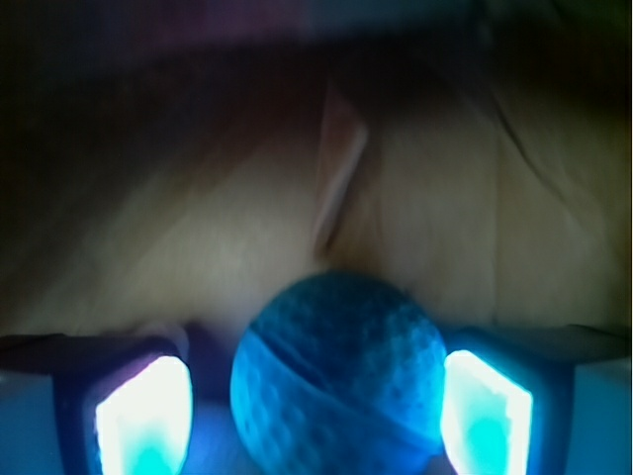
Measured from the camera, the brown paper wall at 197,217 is 3.1 inches away.
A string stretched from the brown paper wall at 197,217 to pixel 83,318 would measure 1.5 inches.
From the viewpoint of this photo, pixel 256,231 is 3.1 inches away.
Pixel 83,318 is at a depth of 3.1 inches.
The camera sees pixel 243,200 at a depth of 3.1 inches.
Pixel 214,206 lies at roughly 3.1 inches from the camera.
